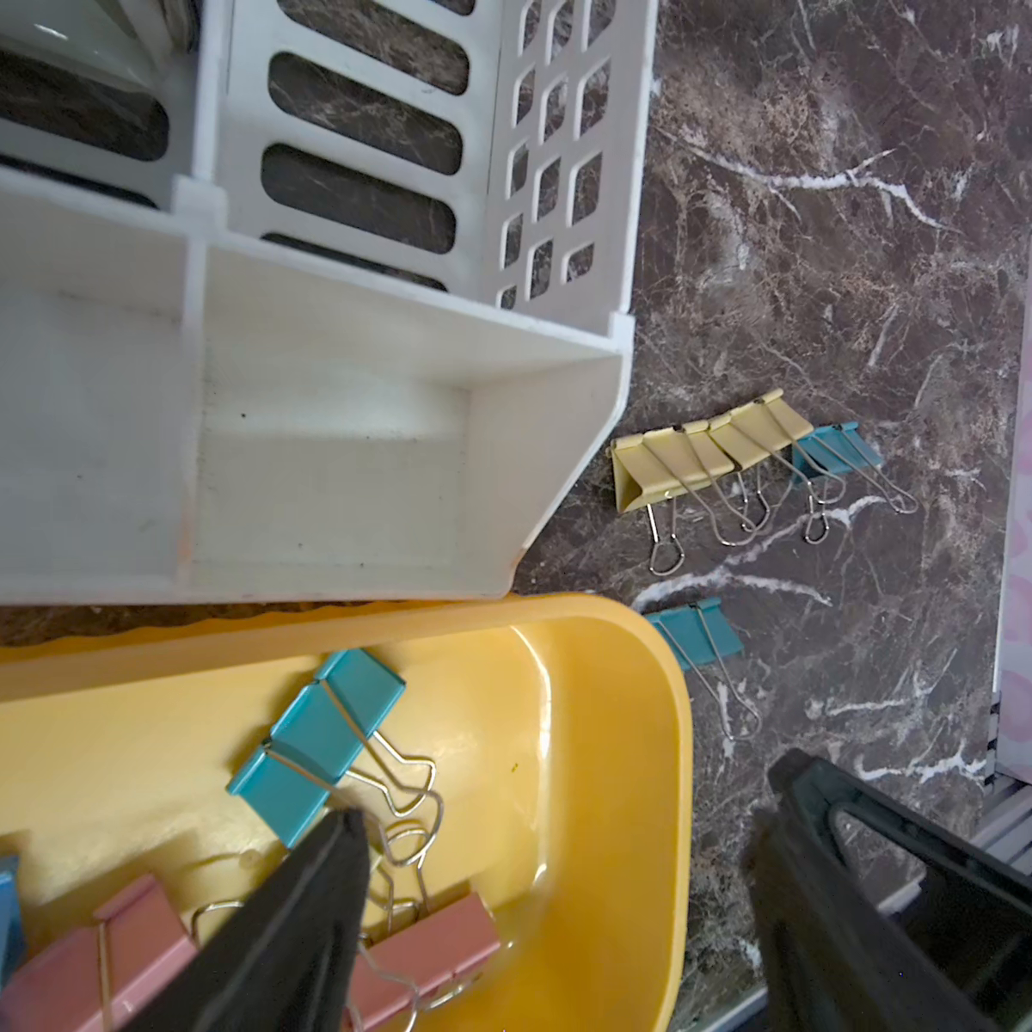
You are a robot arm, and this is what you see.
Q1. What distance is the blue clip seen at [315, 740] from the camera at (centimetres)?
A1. Approximately 17.1 centimetres.

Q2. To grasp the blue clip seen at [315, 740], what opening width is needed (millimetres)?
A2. About 26 millimetres, judging by the image.

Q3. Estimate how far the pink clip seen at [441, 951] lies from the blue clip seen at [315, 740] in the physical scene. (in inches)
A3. Looks like 3.4 inches.

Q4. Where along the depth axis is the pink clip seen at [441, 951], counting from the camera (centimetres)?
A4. Approximately 19.6 centimetres.

